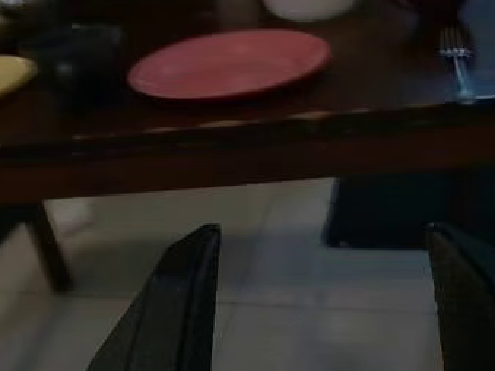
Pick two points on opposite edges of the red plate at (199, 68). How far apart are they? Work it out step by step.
True size ≈ 20.7 cm
Endpoints: (128, 76), (330, 54)
Size in pixels = √((330 − 128)² + (76 − 54)²) = 203 px
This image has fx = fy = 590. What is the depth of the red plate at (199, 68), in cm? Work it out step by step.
Depth = focal length × true size / size in pixels = 590 × 20.7 / 203 = 60.2 cm
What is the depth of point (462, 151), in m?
0.487
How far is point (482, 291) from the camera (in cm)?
8.5
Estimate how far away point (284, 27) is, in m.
0.756
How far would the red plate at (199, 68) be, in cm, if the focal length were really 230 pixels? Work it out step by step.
Depth = focal length × true size / size in pixels = 230 × 20.7 / 203 = 23.5 cm
